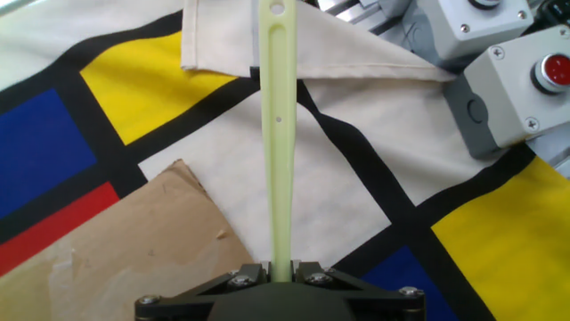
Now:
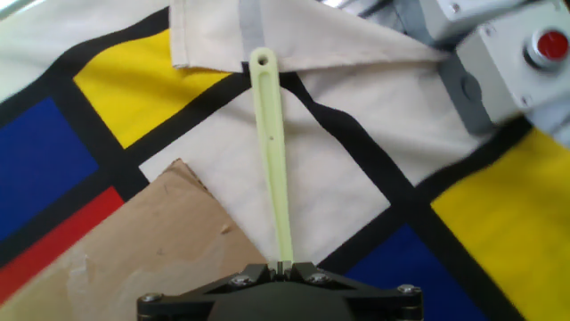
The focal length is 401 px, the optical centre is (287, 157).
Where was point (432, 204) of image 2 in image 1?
[433, 227]
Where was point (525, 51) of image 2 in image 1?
[533, 75]
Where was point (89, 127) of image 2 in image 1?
[91, 121]
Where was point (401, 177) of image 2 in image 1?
[402, 196]
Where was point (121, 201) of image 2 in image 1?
[117, 197]
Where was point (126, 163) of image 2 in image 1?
[126, 160]
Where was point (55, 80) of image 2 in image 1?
[61, 72]
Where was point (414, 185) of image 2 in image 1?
[416, 204]
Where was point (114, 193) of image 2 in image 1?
[110, 188]
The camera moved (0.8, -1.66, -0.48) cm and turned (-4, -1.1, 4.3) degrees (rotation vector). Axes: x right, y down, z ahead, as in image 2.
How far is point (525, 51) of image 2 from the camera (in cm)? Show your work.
In image 1: (533, 75)
Lens distortion: small
Without the rotation = (533, 75) rotated by (4, 1.1, -4.3) degrees = (540, 25)
Parallax in y = 25 - 51 = -26 px
Pixels from centre = 25 - 157 = -132 px
Depth = (focal length * move down - pixels from centre * move ahead) / parallax = (401 * (-1.66) - (-132) * (-0.48)) / (-26) = (-665.66 - 63.36) / (-26) = -729.02 / (-26) = 28.0 cm
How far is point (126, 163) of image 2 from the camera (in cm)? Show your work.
In image 1: (126, 160)
Lens distortion: small
Without the rotation = (126, 160) rotated by (4, 1.1, -4.3) degrees = (134, 144)
Parallax in y = 144 - 163 = -19 px
Pixels from centre = 144 - 157 = -13 px
Depth = (focal length * move down - pixels from centre * move ahead) / parallax = (401 * (-1.66) - (-13) * (-0.48)) / (-19) = (-665.66 - 6.24) / (-19) = -671.9 / (-19) = 35.4 cm
